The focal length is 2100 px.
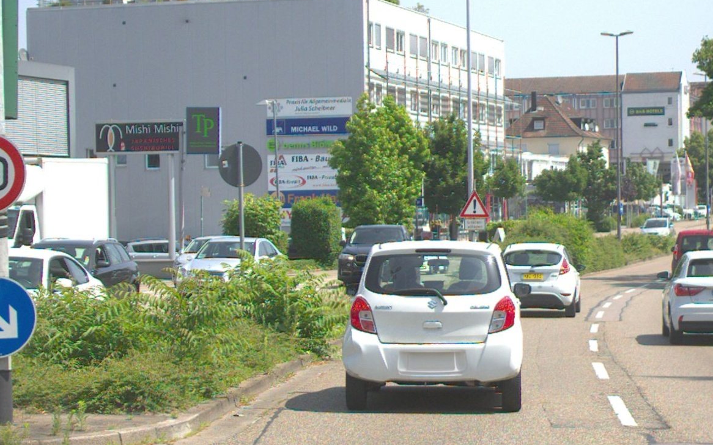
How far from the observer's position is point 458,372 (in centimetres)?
1776

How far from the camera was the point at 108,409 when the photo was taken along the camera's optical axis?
1683 centimetres

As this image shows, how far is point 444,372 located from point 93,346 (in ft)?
10.4

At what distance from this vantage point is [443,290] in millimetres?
18608

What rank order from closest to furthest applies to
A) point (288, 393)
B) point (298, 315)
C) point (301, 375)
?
point (288, 393) → point (301, 375) → point (298, 315)

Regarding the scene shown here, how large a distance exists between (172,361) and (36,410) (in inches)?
65.3

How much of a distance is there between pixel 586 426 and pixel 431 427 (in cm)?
134

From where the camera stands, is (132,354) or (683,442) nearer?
(683,442)

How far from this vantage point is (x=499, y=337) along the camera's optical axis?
17989 millimetres

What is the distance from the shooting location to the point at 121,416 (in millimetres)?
16552

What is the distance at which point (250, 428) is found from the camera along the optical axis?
56.2 ft

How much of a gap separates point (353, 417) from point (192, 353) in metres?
1.51

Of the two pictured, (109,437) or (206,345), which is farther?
(206,345)

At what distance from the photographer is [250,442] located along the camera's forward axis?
15901mm

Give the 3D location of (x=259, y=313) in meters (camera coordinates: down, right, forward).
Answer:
(0.96, -1.03, 22.26)

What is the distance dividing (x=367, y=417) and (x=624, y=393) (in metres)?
4.09

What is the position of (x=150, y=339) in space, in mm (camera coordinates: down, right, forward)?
(1057, -1874, 19056)

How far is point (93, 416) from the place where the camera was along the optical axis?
14.7 m

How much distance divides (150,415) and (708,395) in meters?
6.94

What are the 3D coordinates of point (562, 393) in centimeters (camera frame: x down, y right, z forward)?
(172, 209, 2114)

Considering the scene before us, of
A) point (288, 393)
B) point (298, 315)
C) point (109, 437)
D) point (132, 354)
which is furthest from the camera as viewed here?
point (298, 315)

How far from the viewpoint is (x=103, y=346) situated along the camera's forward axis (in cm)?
1885

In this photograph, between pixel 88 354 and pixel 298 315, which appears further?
pixel 298 315
